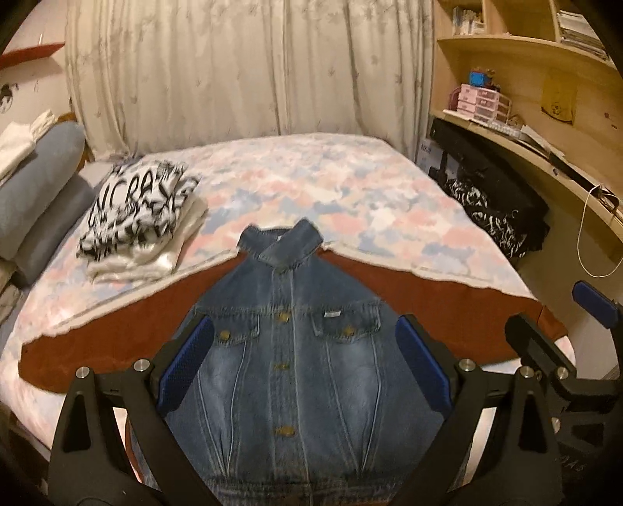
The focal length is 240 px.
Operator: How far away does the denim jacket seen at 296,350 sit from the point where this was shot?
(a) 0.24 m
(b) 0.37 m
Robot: (b) 0.37 m
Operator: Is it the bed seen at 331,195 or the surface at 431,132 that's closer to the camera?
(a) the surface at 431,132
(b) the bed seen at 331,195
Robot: (b) the bed seen at 331,195
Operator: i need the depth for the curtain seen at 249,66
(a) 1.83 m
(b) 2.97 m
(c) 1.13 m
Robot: (c) 1.13 m
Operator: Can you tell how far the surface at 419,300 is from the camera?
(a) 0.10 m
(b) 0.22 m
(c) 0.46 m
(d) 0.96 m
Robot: (c) 0.46 m
